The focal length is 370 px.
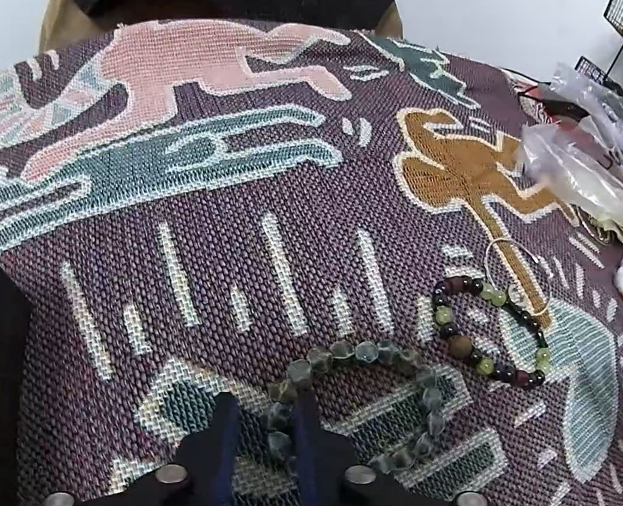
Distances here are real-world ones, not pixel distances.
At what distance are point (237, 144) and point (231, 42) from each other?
0.13 m

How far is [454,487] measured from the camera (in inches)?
4.57

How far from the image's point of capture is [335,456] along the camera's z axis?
8.1 cm

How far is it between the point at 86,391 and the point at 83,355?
0.047 feet

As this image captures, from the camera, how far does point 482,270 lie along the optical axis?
0.609 ft

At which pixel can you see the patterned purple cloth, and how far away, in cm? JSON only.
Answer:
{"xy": [199, 263], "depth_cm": 15.1}

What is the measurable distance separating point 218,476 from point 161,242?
0.11 meters

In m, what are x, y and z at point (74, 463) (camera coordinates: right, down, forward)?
(-0.081, 0.071, 0.093)

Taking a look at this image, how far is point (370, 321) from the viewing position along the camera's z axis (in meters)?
0.15

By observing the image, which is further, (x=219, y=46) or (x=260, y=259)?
(x=219, y=46)

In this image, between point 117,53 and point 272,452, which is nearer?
point 272,452

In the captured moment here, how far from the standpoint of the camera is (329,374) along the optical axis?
13.5 centimetres

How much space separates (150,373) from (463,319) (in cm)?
13.8

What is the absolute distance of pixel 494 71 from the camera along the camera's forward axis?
0.37m

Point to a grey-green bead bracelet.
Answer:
(355,353)

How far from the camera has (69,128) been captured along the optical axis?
7.60 inches

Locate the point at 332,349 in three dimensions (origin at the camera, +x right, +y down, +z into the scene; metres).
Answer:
(0.009, 0.036, 0.138)

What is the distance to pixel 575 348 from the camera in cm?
17.1

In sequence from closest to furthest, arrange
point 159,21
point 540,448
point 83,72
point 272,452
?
point 272,452
point 540,448
point 83,72
point 159,21
